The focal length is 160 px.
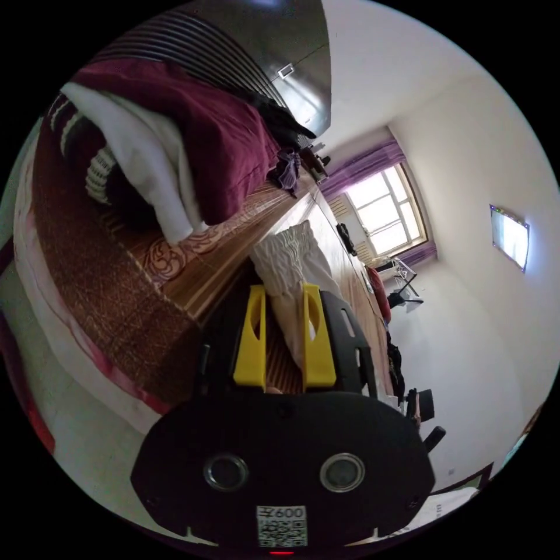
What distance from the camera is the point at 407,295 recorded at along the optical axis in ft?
13.64

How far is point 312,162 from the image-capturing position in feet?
8.81

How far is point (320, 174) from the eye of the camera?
112.46 inches
